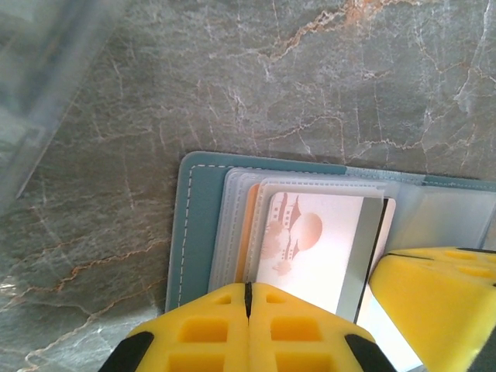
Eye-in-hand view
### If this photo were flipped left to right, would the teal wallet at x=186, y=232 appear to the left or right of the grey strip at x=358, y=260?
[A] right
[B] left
A

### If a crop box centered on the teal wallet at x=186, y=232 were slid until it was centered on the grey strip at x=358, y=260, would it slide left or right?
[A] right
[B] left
A

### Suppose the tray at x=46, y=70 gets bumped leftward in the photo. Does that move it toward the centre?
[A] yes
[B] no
B

